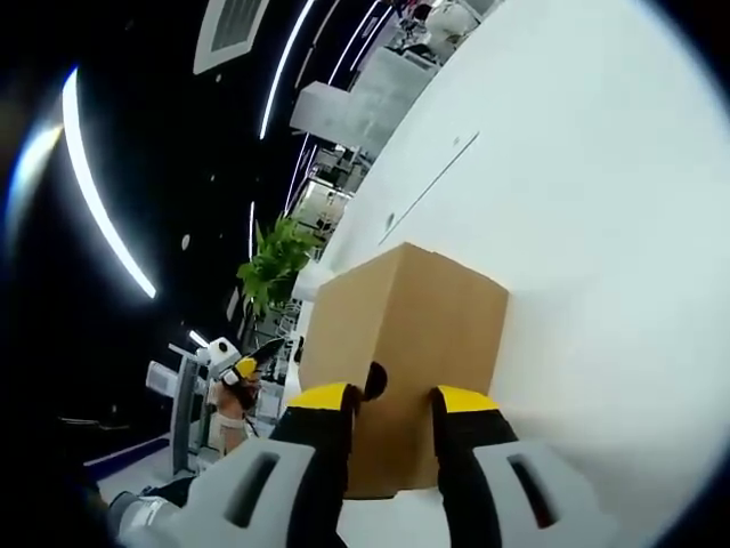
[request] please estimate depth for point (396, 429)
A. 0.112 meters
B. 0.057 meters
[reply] A.
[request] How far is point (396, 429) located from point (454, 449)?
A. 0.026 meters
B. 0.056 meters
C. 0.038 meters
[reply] B.
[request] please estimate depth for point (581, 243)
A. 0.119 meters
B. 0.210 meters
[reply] A.
